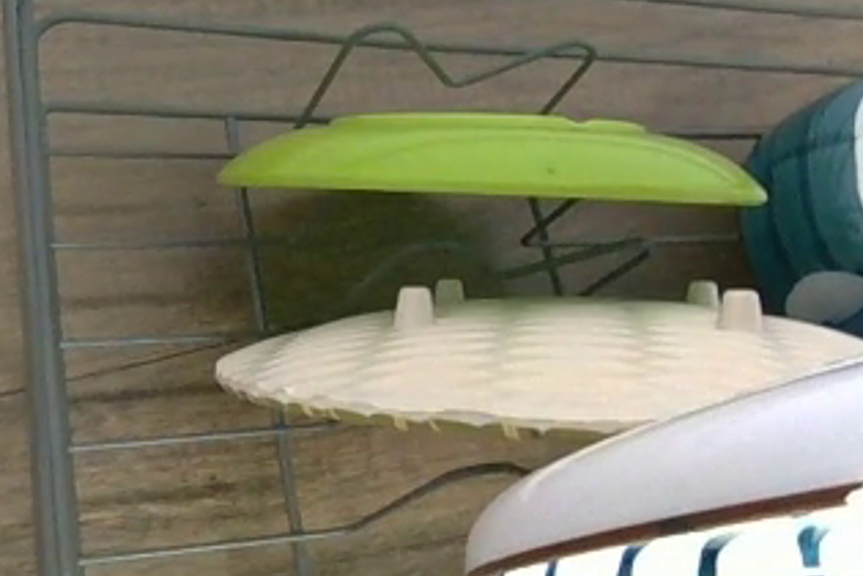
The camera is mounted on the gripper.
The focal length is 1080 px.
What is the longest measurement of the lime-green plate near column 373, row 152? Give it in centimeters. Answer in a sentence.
The longest visible dimension of the lime-green plate near column 373, row 152 is 11.8 centimeters.
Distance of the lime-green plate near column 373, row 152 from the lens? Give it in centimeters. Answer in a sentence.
In this image, the depth of the lime-green plate near column 373, row 152 is roughly 25.1 centimeters.
